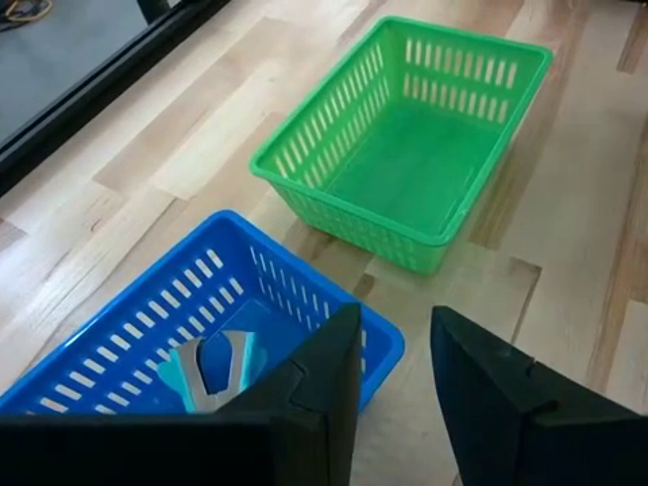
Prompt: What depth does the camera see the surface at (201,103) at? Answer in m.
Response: About 0.362m from the camera.

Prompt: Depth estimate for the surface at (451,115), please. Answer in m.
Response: It's about 0.301m away.

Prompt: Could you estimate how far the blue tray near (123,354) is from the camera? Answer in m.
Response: Around 0.206m.

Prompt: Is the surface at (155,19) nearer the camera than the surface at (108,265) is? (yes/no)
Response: no

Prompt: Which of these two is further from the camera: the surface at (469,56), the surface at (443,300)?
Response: Probably the surface at (469,56).

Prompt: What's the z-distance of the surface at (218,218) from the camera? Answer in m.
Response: I'd say 0.210m.

